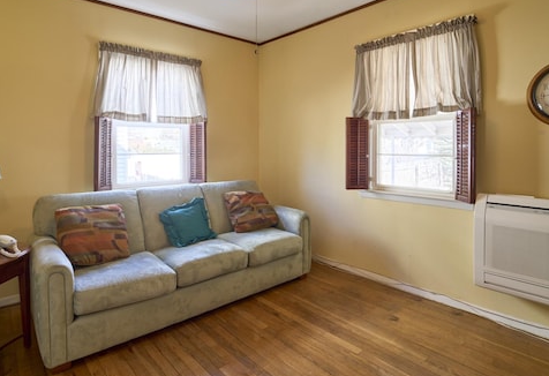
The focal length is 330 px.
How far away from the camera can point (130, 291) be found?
2.16 metres

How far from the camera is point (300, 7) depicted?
10.3 ft

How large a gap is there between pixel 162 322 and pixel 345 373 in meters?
1.26

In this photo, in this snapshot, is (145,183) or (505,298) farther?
(145,183)

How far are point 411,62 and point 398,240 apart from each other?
5.20 feet

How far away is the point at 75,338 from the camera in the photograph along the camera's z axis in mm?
2014

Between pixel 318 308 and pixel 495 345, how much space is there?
1.22 metres

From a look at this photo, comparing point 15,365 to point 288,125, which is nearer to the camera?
point 15,365

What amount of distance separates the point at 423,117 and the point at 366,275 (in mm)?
1623

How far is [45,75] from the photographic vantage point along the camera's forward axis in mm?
2774

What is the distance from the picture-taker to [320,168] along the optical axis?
145 inches

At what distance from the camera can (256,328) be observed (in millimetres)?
2499

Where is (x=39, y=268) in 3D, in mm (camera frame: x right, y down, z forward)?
(-1339, 451, 1925)

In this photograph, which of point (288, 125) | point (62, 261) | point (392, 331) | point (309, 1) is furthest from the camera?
point (288, 125)

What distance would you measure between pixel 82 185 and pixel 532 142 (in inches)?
144

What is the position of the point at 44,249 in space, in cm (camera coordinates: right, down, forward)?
(-149, 39, 218)

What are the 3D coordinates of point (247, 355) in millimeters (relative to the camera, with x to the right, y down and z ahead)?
(-172, 1058, 2181)

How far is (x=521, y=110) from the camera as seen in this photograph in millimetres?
2321

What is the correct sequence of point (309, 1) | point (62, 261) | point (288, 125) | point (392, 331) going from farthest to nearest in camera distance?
point (288, 125)
point (309, 1)
point (392, 331)
point (62, 261)

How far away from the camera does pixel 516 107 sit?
92.2 inches

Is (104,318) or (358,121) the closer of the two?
(104,318)

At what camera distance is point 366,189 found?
326 cm

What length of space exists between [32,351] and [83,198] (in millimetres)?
1092
